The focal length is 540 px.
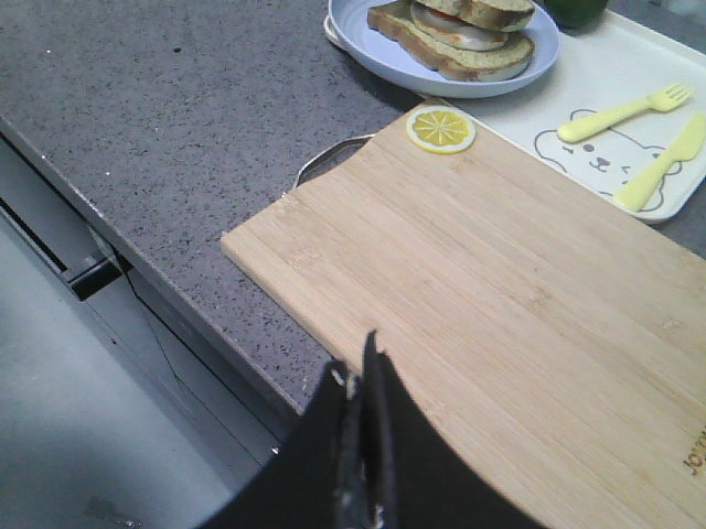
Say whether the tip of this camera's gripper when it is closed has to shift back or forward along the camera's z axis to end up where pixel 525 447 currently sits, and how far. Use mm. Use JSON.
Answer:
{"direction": "forward", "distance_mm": 187}

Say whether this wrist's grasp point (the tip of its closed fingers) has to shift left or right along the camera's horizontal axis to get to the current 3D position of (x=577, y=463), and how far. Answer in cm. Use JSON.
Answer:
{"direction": "right", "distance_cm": 12.2}

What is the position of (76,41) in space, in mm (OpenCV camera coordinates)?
(-264, -204, 531)

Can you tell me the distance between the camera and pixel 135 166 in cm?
43.6

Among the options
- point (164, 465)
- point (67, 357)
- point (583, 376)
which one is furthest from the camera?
point (67, 357)

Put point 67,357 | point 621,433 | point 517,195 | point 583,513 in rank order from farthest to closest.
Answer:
point 67,357
point 517,195
point 621,433
point 583,513

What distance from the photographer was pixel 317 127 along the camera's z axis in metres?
0.48

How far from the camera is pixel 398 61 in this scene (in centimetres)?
51.7

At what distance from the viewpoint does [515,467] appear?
0.30 meters

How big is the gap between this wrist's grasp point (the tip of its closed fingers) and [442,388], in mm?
217

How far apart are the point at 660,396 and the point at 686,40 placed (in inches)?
18.09

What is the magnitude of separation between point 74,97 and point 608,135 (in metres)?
0.47

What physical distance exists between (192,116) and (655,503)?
1.423ft

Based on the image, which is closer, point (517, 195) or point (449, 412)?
point (449, 412)

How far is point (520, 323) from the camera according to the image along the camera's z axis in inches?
13.82

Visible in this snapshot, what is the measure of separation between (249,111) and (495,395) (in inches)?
12.52

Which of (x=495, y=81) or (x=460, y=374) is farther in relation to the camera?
(x=495, y=81)

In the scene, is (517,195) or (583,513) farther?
(517,195)

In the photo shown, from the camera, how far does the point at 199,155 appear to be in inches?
17.63

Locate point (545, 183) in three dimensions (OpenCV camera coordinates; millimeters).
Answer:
(154, -54, 429)

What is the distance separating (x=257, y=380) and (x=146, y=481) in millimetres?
841

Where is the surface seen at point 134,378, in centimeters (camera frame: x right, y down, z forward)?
(-45.1, 26.5, 114.3)

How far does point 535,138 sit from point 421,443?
17.67 inches

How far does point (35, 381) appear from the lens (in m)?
1.13

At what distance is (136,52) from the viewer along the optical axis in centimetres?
52.7

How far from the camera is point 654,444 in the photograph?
30.8 cm

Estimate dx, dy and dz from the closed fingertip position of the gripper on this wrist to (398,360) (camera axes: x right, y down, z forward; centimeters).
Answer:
(2.7, 3.5, 21.5)
